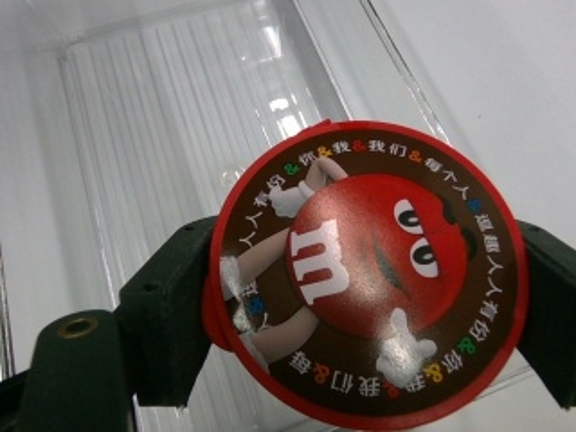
camera range to the candy jar near (366,270) - 3.0 inches
the spot at pixel (483,256) range from camera - 3.0 inches
the spot at pixel (308,18) to the candy jar near (366,270) straight line - 8.8 inches
the spot at pixel (225,36) compared to the spot at pixel (87,213), nearer - The spot at pixel (87,213)
the spot at pixel (429,272) depth from viewpoint - 3.0 inches
range to the spot at pixel (265,240) - 3.2 inches
the spot at pixel (308,18) camera distance - 10.0 inches
range to the spot at pixel (438,20) - 9.8 inches
